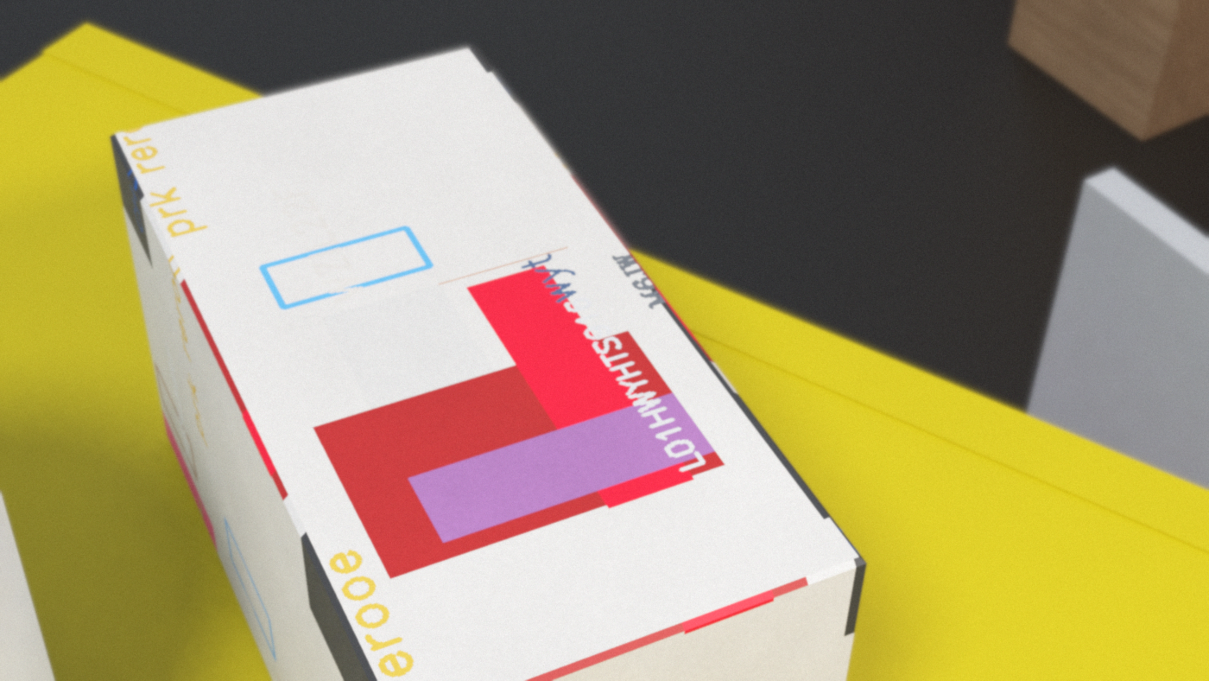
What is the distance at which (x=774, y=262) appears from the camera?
238.8cm

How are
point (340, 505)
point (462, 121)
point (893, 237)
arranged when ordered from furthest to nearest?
1. point (893, 237)
2. point (462, 121)
3. point (340, 505)

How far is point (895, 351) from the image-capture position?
226.8cm

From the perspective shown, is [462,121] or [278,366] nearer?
[278,366]

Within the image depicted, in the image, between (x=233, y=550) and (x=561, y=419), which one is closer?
(x=561, y=419)

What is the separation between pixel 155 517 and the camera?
328 millimetres

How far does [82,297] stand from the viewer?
371 millimetres

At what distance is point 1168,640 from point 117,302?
0.21 metres

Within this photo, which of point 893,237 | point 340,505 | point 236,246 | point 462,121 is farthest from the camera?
point 893,237

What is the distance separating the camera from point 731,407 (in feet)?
0.83

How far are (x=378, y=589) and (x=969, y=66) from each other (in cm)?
260.3

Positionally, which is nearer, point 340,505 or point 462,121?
point 340,505

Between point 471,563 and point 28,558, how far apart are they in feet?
0.40

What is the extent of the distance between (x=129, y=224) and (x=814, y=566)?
0.14 m

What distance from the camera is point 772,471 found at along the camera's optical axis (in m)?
0.24

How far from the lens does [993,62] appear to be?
2.74 meters

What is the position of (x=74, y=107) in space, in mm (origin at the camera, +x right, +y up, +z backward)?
(-120, 53, -419)

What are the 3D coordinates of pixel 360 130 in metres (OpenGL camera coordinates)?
(-0.039, 0.034, -0.298)

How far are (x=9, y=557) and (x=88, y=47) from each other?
224 mm

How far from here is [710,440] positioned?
248mm

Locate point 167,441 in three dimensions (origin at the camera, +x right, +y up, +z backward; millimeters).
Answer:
(-80, -19, -342)

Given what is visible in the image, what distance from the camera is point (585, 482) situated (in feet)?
0.79
